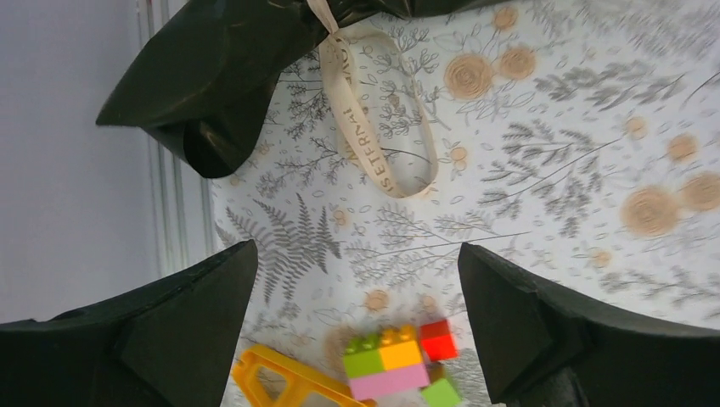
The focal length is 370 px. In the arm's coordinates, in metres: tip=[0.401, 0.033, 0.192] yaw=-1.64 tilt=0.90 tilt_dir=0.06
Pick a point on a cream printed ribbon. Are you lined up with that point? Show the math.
Cream printed ribbon: pixel (358, 140)
Going straight down, the gripper lands at: (390, 231)
Gap right in the picture ≈ -0.023 m
Gap up in the picture ≈ 0.076 m
Picture right, in the arm's axes = (cos(yaw), sin(yaw)) = (cos(-1.64), sin(-1.64)) = (-0.069, -0.998)
Picture up, in the arm's axes = (-sin(yaw), cos(yaw)) = (0.998, -0.069)
Move = gap right × picture right + gap up × picture up = -0.023 × (-0.069, -0.998) + 0.076 × (0.998, -0.069) = (0.077, 0.018) m
New position = tip + move = (0.401, 0.033) + (0.077, 0.018) = (0.478, 0.051) m
Distance to move = √(0.077² + 0.018²) = 0.079 m
Lined up (within 0.02 m)? 0.079 ≥ 0.02, so no
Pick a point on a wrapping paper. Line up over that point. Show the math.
Wrapping paper: pixel (570, 99)
Going straight down, the gripper lands at: (390, 231)
Gap right in the picture ≈ 0.148 m
Gap up in the picture ≈ 0.109 m
Picture right, in the arm's axes = (cos(yaw), sin(yaw)) = (cos(-1.64), sin(-1.64)) = (-0.069, -0.998)
Picture up, in the arm's axes = (-sin(yaw), cos(yaw)) = (0.998, -0.069)
Move = gap right × picture right + gap up × picture up = 0.148 × (-0.069, -0.998) + 0.109 × (0.998, -0.069) = (0.099, -0.155) m
New position = tip + move = (0.401, 0.033) + (0.099, -0.155) = (0.500, -0.122) m
Distance to move = √(0.099² + (-0.155)²) = 0.184 m
Already lined up (within 0.02 m)? 0.184 ≥ 0.02, so no
